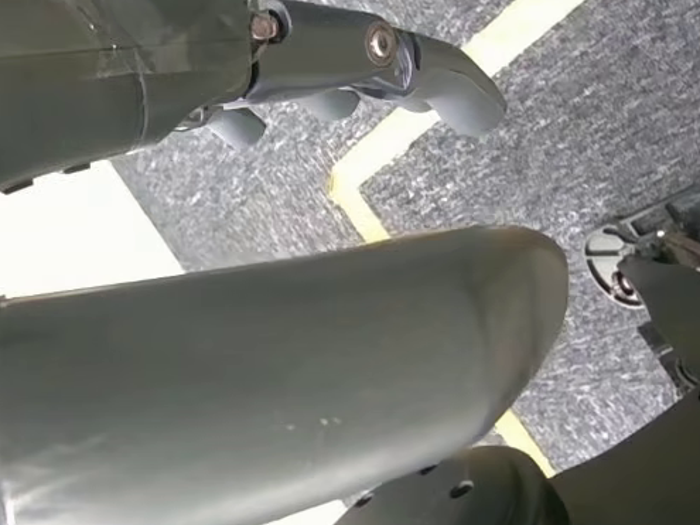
Estimate depth: pixel [699, 99].
Answer:
21.9 inches.
What's the distance from my viewpoint to pixel [601, 254]?
Answer:
26.1 inches.
Please compare pixel [644, 367] and pixel [665, 181] and say which is nearer to the camera.
Answer:
Pixel [665, 181].
Find the distance between pixel [531, 79] and the camera.
Answer:
25.3 inches.
Please tell me the depth of pixel [542, 91] as seen from the camera.
Answer:
25.2 inches.
